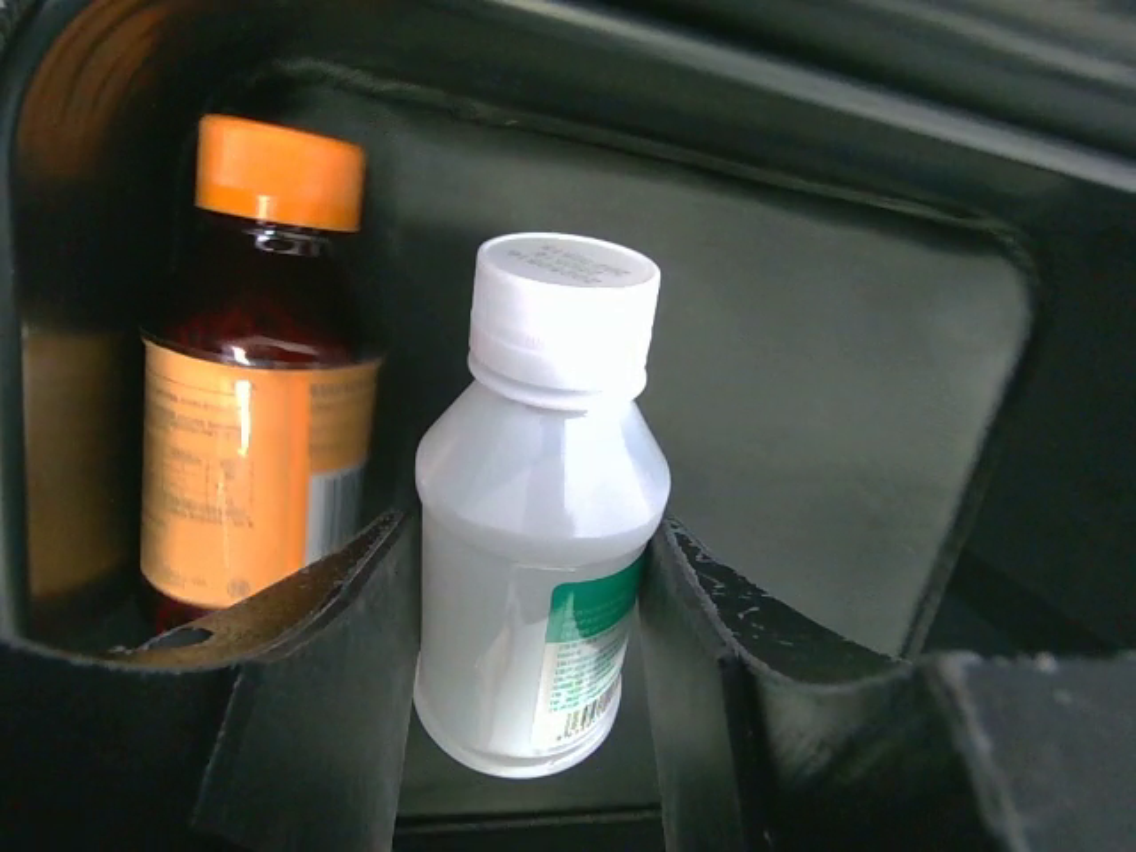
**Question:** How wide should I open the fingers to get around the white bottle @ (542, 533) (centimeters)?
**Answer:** Roughly 4.1 cm

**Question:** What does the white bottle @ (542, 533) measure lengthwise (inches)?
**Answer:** Roughly 4.1 in

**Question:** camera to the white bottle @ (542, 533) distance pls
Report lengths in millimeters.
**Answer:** Roughly 109 mm

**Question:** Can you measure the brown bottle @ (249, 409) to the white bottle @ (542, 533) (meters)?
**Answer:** Roughly 0.057 m

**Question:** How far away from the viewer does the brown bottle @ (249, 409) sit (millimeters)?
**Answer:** Roughly 121 mm

